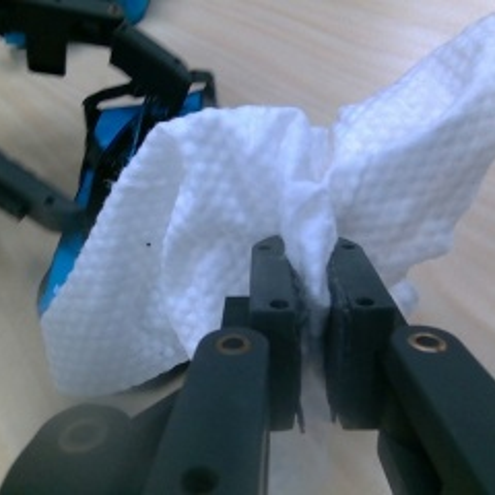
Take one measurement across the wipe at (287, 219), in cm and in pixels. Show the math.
Physical span: about 3.9 cm
Edge pixels: (251, 107), (316, 307)
Span in pixels = sqrt((316 - 251)^2 + (307 - 107)^2) = 210 px
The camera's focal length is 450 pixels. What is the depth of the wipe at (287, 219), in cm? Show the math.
Distance from the camera = focal length * physical span / span in pixels = 450 * 3.9 / 210 = 8.4 cm
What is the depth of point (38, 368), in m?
0.171
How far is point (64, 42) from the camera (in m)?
0.198
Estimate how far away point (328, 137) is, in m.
0.094
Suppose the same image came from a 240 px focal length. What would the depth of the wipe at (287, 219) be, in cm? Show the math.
Distance from the camera = focal length * physical span / span in pixels = 240 * 3.9 / 210 = 4.5 cm
